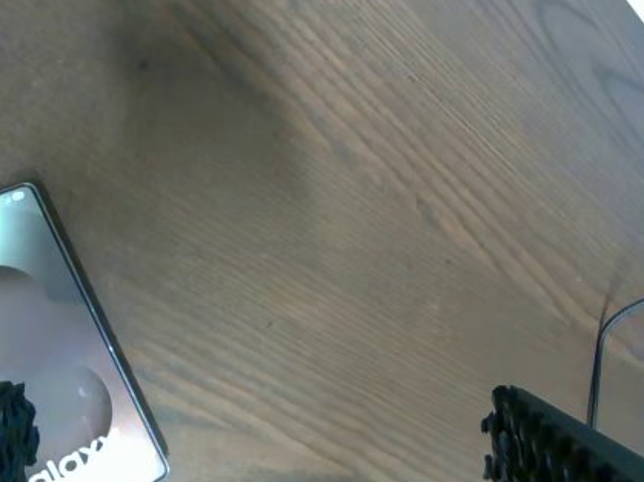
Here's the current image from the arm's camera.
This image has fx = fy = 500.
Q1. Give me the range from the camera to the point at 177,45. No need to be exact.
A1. 27 cm

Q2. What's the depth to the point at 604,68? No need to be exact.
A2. 51 cm

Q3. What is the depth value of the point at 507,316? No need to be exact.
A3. 42 cm

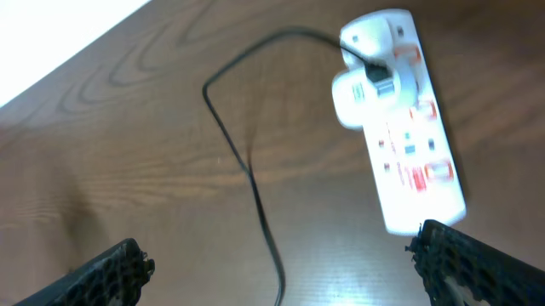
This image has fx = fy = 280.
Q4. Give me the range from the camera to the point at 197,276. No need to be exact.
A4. 40 cm

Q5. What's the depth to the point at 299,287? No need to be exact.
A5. 32 cm

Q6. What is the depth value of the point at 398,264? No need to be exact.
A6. 27 cm

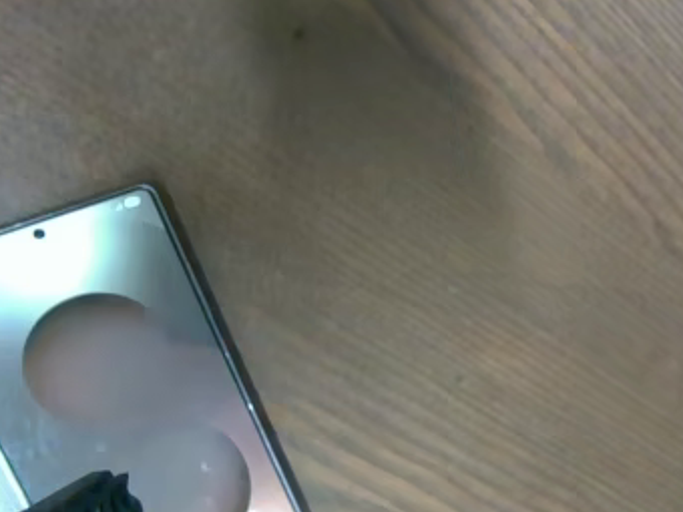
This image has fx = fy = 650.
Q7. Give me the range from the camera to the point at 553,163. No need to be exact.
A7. 31 cm

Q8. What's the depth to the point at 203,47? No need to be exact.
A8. 26 cm

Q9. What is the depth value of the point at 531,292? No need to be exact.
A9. 30 cm

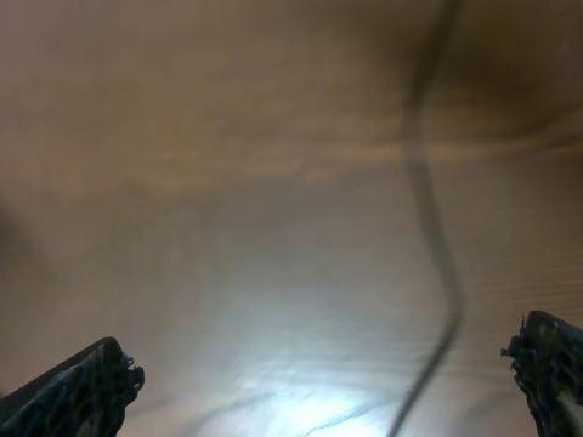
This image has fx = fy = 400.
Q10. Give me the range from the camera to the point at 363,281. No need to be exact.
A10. 32 cm

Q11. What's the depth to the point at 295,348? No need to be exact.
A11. 32 cm

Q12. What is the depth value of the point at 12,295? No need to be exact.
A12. 36 cm

